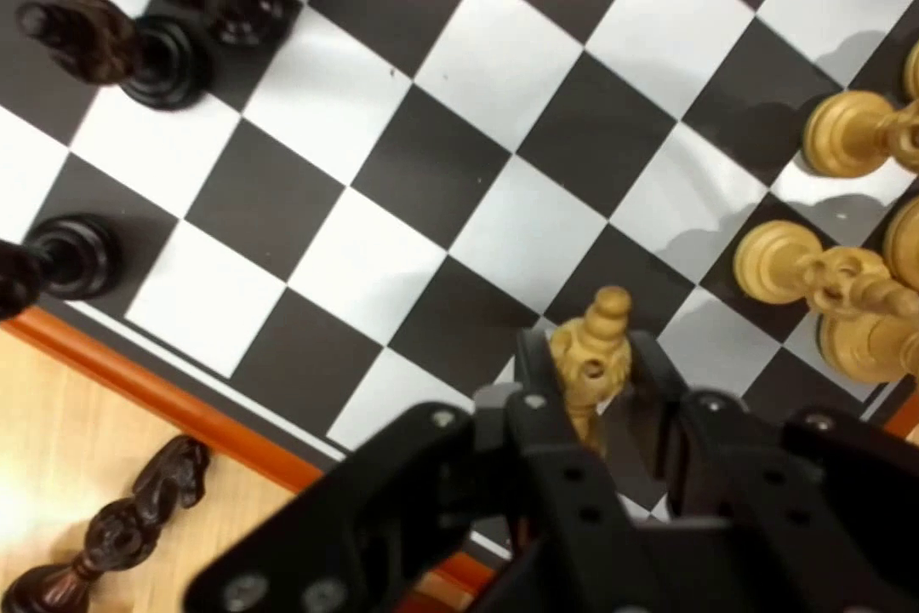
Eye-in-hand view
Pretend the robot grabs the light wooden pawn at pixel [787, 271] and brings it to the chess board at pixel [473, 158]. Does the gripper carry it left or right in the frame? Left.
is the chess board at pixel [473, 158] down or up from the light wooden pawn in the photo? one word answer Up.
Is the measured width of the light wooden pawn above 3 centimetres? Reply YES or NO. NO.
